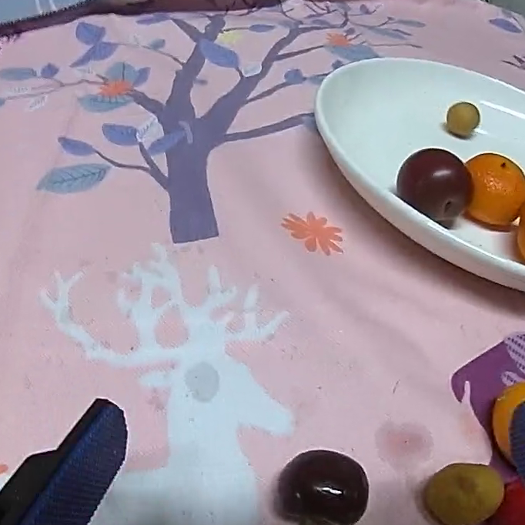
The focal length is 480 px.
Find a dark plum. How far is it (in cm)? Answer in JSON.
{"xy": [432, 182], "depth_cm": 23.1}
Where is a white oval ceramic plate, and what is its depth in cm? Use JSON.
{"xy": [376, 108], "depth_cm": 33.2}
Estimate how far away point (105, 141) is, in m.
0.271
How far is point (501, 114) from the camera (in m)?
0.368
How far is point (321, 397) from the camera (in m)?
0.182
